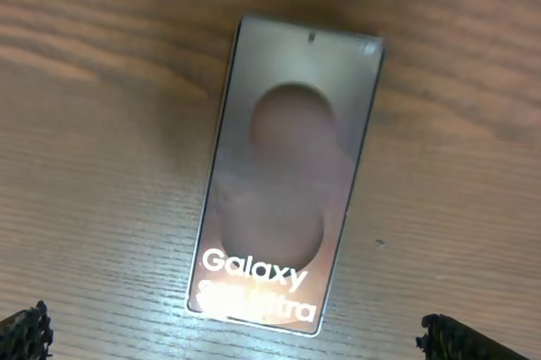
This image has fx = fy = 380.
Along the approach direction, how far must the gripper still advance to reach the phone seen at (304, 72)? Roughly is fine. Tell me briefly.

13 cm more.

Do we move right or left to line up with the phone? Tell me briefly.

Confirmed: right.

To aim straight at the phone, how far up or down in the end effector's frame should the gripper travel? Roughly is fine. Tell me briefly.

5 cm up relative to the gripper axis.

